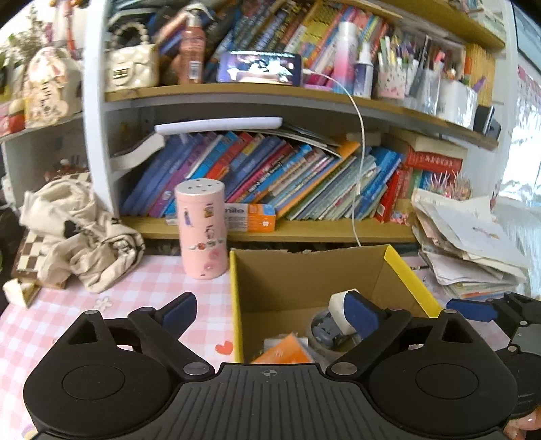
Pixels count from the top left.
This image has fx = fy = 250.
Prompt: How far is point (375,188) from me, looking through this camera? Use cm. Format: JSON
Response: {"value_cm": 56.8}

Prompt: Is point (259,226) in front of point (238,326), as seen from the camera? Format: JSON
Response: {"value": false}

Prompt: What is the distance between the camera and point (367,140)? Use cm. Format: JSON
Response: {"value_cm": 56.0}

Prompt: Could you estimate how far point (157,215) is from the camera? Use cm. Format: JSON
Response: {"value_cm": 54.5}

Prompt: Which one is more distant from the lens: point (402,286) or point (162,262)? Format: JSON
Response: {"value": "point (162,262)"}

Prompt: Please compute the straight-line distance between point (157,215) and point (367,140). Use cm. Format: JSON
Response: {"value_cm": 53.5}

Prompt: How much is the distance from point (402,286) to point (259,226)? Use cm. Format: JSON
Response: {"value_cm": 30.5}

